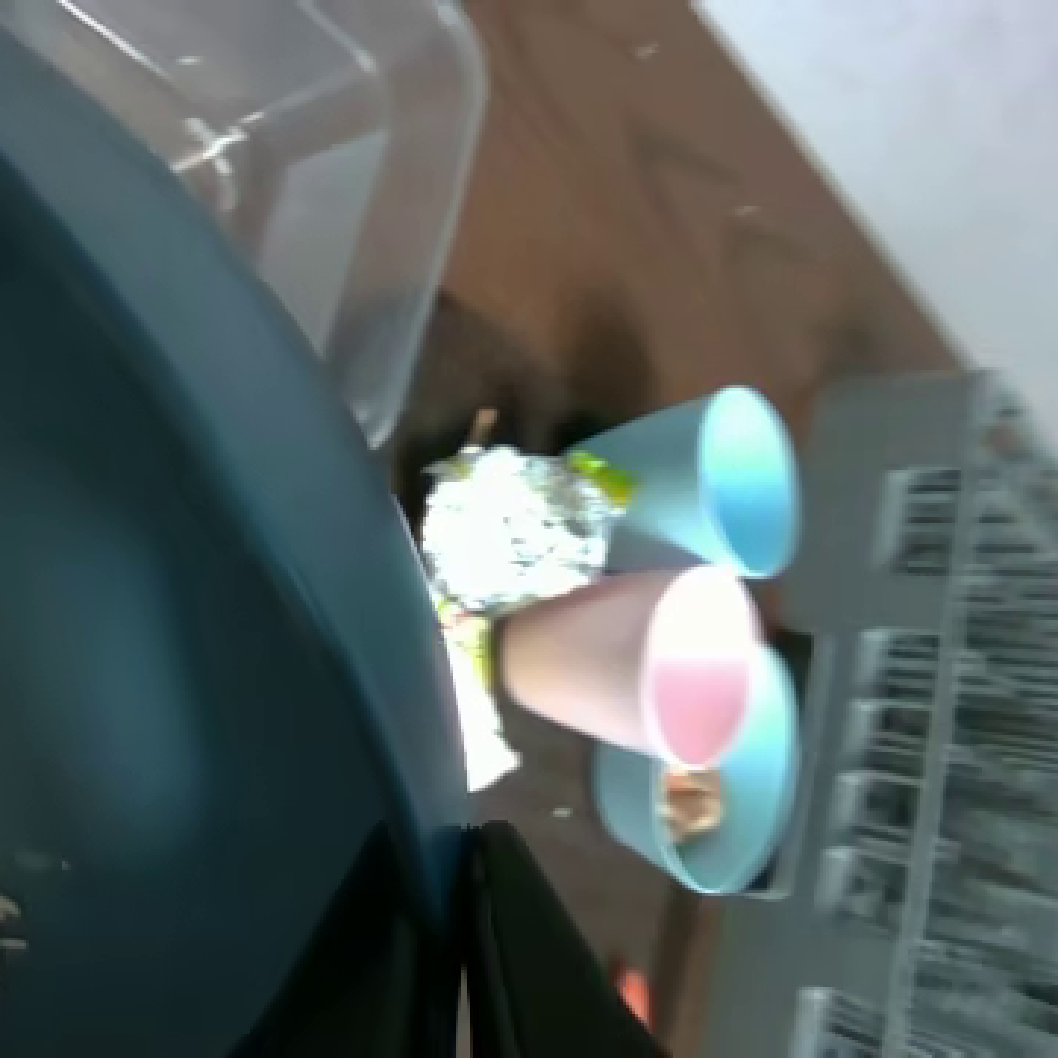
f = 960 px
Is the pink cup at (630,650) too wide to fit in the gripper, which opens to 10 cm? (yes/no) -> No
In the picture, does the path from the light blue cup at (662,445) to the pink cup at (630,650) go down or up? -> down
